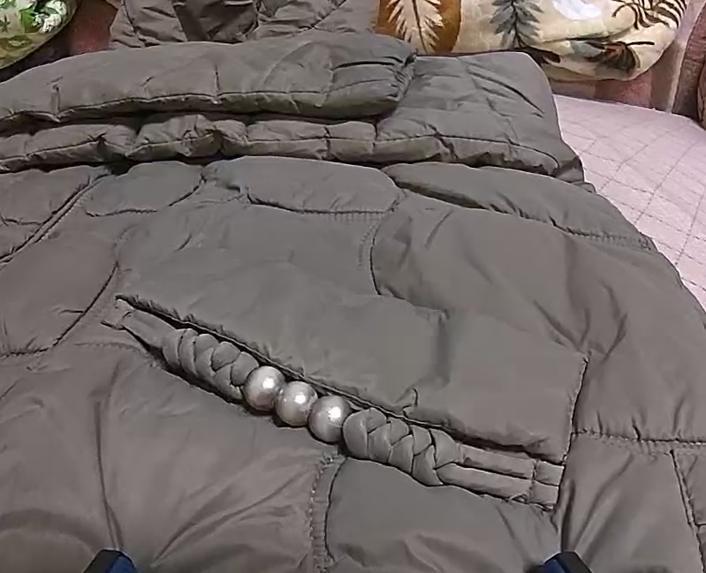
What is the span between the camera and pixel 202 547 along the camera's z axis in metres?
0.100

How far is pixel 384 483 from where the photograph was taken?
0.390 feet

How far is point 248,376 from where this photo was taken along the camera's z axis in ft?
0.447

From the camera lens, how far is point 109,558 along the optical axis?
0.287ft

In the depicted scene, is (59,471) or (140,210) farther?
(140,210)

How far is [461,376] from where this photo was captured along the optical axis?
13.7 centimetres

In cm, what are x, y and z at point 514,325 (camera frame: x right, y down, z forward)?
(4.8, 1.0, 15.8)

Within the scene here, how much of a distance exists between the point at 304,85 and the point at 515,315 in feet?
0.629

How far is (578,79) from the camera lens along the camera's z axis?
624 mm

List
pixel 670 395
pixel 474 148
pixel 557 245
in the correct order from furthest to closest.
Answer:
pixel 474 148, pixel 557 245, pixel 670 395

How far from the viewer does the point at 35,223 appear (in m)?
0.227

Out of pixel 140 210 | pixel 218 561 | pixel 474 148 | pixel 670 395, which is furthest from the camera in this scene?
pixel 474 148

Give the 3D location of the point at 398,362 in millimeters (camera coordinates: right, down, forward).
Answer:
(12, 20, 142)

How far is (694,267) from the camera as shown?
0.269m

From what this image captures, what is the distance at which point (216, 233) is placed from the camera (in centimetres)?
20.2

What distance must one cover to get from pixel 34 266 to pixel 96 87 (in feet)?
0.550

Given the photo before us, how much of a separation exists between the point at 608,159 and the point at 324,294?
33.8 centimetres

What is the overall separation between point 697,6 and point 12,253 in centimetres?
84.2

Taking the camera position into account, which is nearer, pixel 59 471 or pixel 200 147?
pixel 59 471

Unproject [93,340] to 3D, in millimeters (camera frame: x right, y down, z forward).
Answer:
(-76, 13, 147)

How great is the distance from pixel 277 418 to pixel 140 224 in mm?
120

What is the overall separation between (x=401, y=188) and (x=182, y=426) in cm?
16.3

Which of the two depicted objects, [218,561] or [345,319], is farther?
[345,319]
